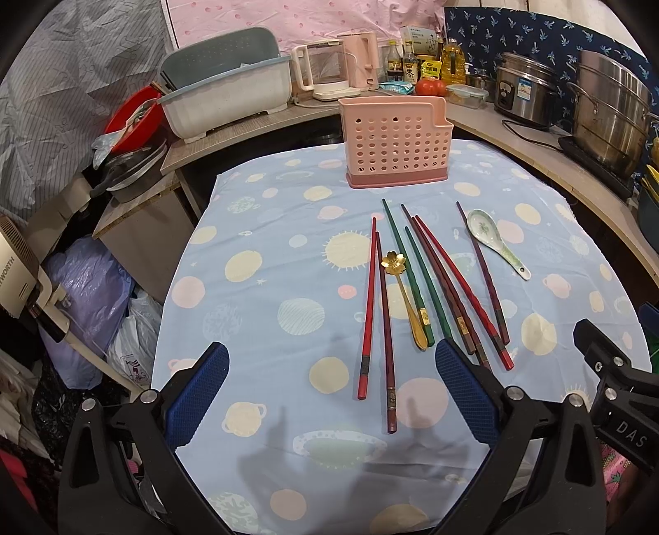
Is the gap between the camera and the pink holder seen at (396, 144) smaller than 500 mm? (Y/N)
Y.
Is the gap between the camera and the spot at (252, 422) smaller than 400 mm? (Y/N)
Y.
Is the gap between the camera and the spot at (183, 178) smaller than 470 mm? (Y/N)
N.
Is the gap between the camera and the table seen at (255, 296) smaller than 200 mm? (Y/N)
N.
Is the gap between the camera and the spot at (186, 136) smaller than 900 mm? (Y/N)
Y.
